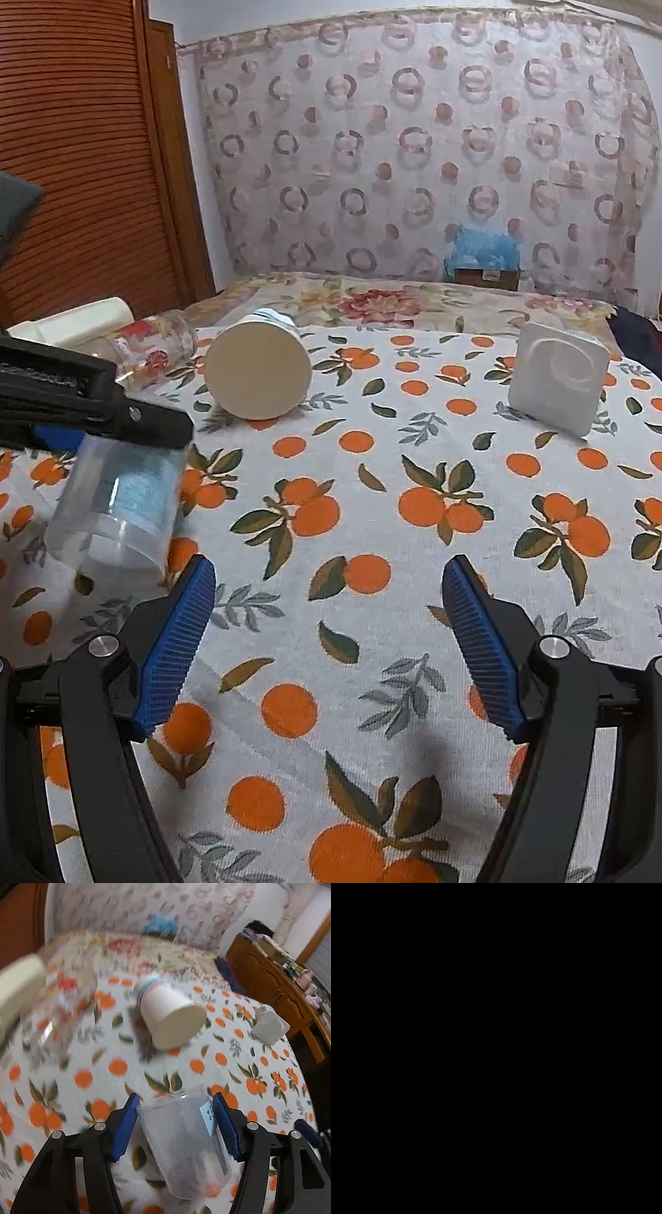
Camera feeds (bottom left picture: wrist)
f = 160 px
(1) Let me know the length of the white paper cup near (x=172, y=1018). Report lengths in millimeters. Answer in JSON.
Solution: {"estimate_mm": 87}
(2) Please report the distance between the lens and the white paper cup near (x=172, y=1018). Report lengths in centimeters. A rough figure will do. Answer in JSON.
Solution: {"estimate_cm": 15}
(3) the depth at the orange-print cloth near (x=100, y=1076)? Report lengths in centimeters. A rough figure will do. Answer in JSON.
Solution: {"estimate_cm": 15}
